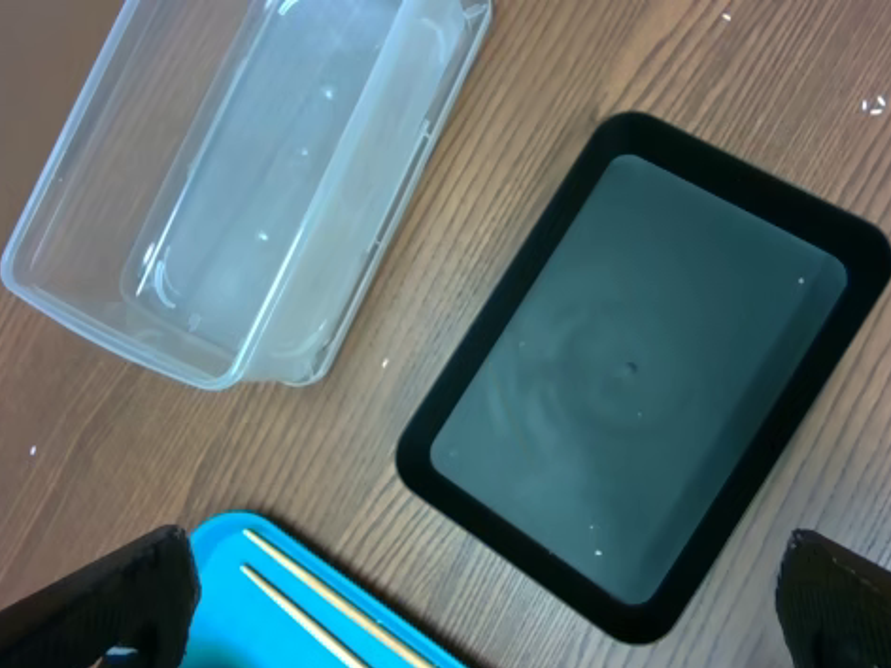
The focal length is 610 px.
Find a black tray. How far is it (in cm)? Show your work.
Pixel: (605, 423)
Endpoints: (515, 564), (764, 174)
Apparent size = √((764 − 515)² + (564 − 174)²) = 463 px
Physical size ≈ 27.9 cm
Depth = focal length × physical size / apparent size = 610 × 27.9 / 463 = 36.8 cm
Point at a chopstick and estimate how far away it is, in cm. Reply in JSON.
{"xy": [268, 548], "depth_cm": 41.6}
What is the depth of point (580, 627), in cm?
37.4
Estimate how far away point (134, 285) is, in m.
0.461
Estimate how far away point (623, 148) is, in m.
0.400
